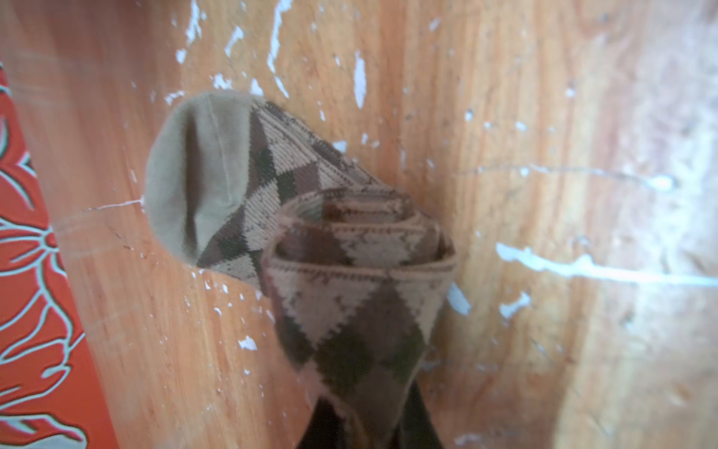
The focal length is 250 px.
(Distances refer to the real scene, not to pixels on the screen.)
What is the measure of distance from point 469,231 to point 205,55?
14.9 cm

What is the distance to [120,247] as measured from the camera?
25.6cm

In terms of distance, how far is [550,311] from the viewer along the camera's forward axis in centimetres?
7.4

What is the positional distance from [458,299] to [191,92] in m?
0.17

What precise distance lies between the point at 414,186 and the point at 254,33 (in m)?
0.09

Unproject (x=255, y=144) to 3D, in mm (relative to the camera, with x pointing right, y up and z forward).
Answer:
(-46, 29, 107)

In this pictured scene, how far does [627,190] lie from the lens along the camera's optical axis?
6.1 centimetres

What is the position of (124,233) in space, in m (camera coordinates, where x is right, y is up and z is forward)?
(-0.233, -0.016, 0.243)

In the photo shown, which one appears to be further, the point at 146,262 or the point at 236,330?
the point at 146,262

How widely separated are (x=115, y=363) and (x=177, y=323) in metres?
0.28

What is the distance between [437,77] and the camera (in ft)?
0.25

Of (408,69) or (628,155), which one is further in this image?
(408,69)

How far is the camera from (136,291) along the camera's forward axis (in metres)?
0.26

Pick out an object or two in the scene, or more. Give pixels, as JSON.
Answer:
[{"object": "olive-and-beige argyle sock", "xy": [361, 272]}]

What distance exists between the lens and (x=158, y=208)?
0.442 feet

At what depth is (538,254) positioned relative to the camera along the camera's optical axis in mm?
73

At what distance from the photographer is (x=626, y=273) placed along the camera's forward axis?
0.06 meters

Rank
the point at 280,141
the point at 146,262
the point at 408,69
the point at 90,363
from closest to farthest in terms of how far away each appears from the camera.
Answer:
1. the point at 408,69
2. the point at 280,141
3. the point at 146,262
4. the point at 90,363
